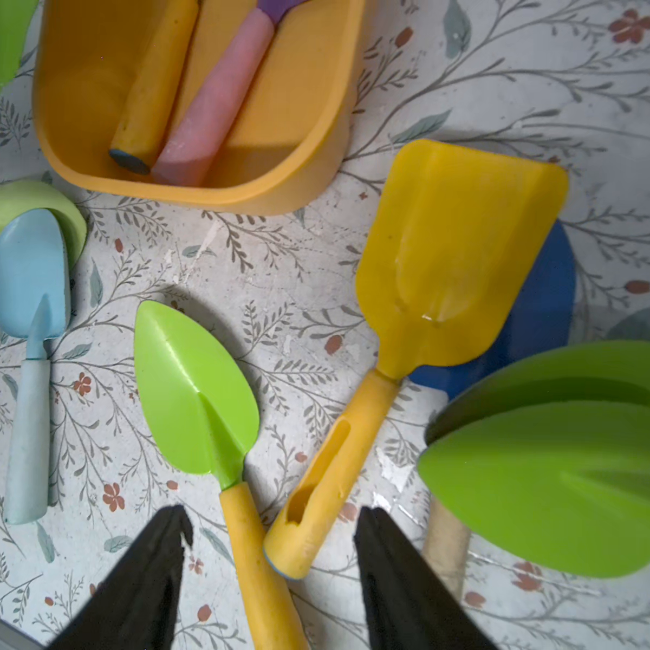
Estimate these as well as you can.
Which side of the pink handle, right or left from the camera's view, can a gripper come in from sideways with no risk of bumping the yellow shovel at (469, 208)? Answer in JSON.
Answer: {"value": "left"}
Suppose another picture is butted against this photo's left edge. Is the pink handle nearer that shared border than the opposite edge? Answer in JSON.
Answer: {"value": "yes"}
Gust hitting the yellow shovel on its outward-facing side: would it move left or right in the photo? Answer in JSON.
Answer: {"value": "left"}
